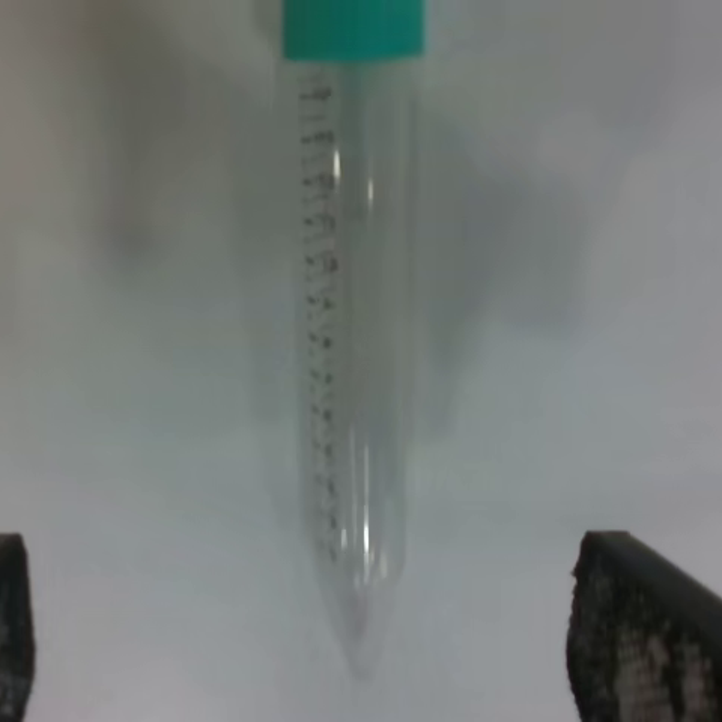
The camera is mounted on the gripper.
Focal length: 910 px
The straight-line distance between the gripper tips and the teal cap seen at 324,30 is 87 mm.
